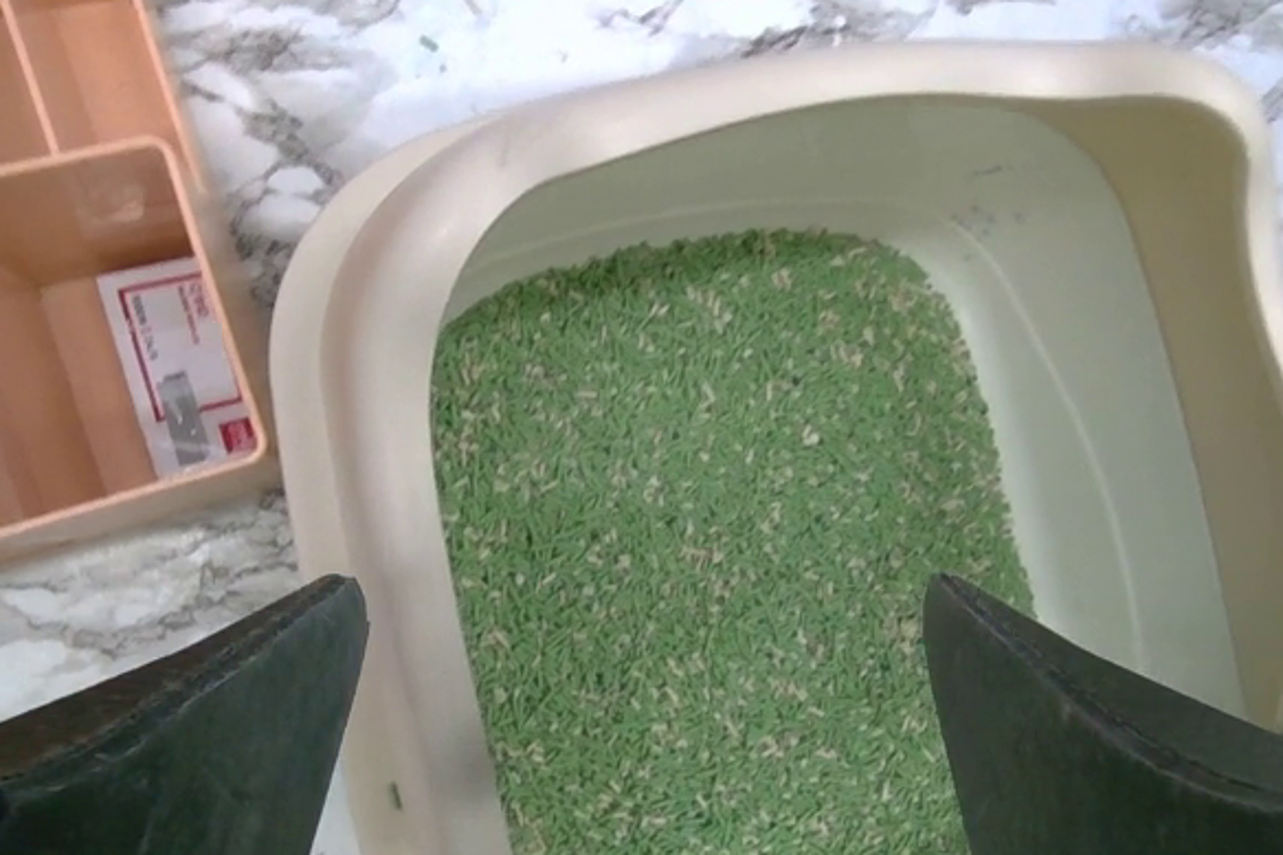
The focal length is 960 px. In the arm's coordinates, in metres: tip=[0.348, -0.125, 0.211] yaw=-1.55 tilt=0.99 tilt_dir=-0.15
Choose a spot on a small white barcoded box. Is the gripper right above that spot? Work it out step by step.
Small white barcoded box: at (157, 308)
Spot straight below the gripper: (523, 581)
Offset right in the image ≈ -0.116 m
Offset up in the image ≈ 0.085 m
Image right, in the arm's axes = (cos(yaw), sin(yaw)) = (cos(-1.55), sin(-1.55)) = (0.021, -1.000)
Image up, in the arm's axes = (-sin(yaw), cos(yaw)) = (1.000, 0.021)
Move = offset right × image right + offset up × image up = -0.116 × (0.021, -1.000) + 0.085 × (1.000, 0.021) = (0.083, 0.118) m
New position = tip + move = (0.348, -0.125) + (0.083, 0.118) = (0.431, -0.007) m
Distance to move = √(0.083² + 0.118²) = 0.144 m
Lined up (within 0.02 m)? 0.144 ≥ 0.02, so no
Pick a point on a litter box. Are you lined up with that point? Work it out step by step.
Litter box: at (1180, 486)
Spot straight below the gripper: (523, 581)
Offset right in the image ≈ 0.213 m
Offset up in the image ≈ 0.031 m
Image right, in the arm's axes = (cos(yaw), sin(yaw)) = (cos(-1.55), sin(-1.55)) = (0.021, -1.000)
Image up, in the arm's axes = (-sin(yaw), cos(yaw)) = (1.000, 0.021)
Move = offset right × image right + offset up × image up = 0.213 × (0.021, -1.000) + 0.031 × (1.000, 0.021) = (0.035, -0.212) m
New position = tip + move = (0.348, -0.125) + (0.035, -0.212) = (0.383, -0.337) m
Distance to move = √(0.035² + (-0.212)²) = 0.215 m
Lined up (within 0.02 m)? 0.215 ≥ 0.02, so no
